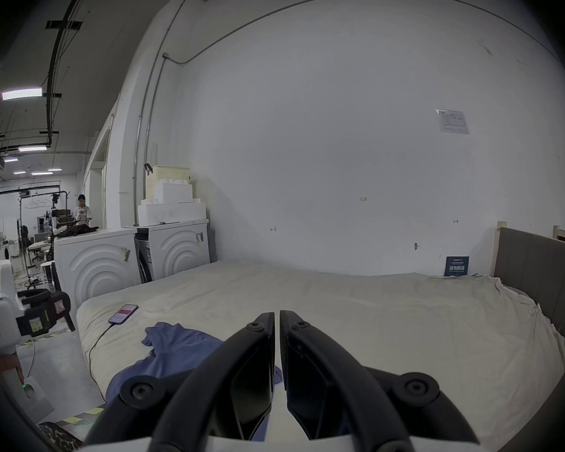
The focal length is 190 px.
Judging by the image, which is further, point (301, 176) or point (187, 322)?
point (301, 176)

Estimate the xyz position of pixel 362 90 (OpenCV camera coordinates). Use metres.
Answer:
(0.538, -0.911, 0.978)

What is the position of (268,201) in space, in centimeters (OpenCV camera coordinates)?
(-10.0, -18.1, 138.1)

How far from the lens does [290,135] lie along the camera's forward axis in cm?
124.8

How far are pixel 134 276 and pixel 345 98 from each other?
5.948 feet

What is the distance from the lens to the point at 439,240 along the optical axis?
87.7 centimetres

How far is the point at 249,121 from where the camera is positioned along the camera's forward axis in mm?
1391

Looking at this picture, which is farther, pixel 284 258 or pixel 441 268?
pixel 284 258

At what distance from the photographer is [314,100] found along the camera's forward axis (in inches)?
44.70

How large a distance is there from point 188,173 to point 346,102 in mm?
1445

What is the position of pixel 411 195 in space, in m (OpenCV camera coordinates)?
(0.767, -0.185, 0.941)

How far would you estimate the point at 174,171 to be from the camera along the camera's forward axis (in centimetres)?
144.9

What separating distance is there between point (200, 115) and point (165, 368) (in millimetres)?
2115

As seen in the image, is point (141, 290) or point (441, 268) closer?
point (141, 290)

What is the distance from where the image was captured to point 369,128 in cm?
100.8

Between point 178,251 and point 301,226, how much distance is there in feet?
3.029

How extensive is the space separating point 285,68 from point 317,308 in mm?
1694

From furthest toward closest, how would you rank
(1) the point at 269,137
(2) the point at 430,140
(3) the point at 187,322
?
(1) the point at 269,137 > (2) the point at 430,140 > (3) the point at 187,322

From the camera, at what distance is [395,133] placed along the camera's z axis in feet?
3.073

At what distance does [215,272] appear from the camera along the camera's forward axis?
3.819 ft

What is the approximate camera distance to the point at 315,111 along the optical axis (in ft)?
3.748

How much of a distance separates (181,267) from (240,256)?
50.0cm

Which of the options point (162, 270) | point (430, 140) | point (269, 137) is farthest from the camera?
point (269, 137)
